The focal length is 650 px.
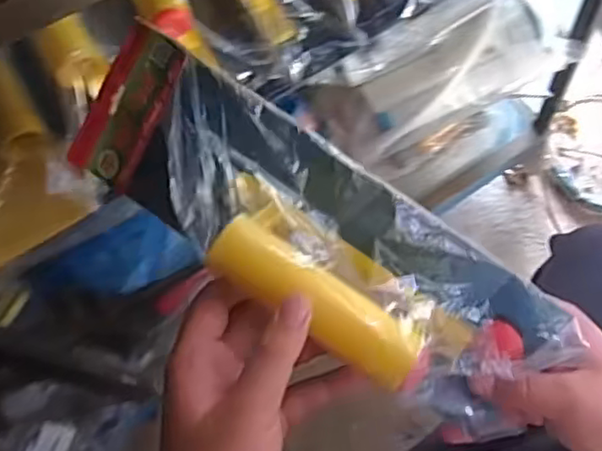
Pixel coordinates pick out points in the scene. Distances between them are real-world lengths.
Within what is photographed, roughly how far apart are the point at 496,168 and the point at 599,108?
343 mm

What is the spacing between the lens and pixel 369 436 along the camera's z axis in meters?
1.13

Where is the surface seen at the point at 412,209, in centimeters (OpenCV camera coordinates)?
(6.8, -1.0, 39.1)

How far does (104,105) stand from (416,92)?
401 millimetres

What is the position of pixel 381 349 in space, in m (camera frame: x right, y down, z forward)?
(0.044, 0.066, 0.355)

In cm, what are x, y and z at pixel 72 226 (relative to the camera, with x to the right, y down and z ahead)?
(-17.8, -0.2, 55.2)

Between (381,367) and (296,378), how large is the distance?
0.194 feet

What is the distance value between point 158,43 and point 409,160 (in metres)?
0.66

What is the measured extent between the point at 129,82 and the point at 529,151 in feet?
2.61

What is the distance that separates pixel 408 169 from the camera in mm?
1027

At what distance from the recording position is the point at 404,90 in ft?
2.48

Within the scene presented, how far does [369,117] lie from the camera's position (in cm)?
77.4

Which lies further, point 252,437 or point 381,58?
point 381,58

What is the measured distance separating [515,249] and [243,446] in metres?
0.96

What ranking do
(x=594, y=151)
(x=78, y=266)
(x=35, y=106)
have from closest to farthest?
1. (x=35, y=106)
2. (x=78, y=266)
3. (x=594, y=151)

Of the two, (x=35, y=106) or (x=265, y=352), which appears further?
(x=35, y=106)

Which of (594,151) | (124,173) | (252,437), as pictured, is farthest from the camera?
(594,151)

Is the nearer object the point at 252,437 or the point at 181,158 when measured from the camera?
the point at 252,437

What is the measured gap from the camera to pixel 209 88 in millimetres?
410

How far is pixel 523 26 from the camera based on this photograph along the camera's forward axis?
0.76m

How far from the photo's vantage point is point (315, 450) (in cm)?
114.4

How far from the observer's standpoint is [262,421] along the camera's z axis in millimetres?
330

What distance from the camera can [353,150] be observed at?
782 mm
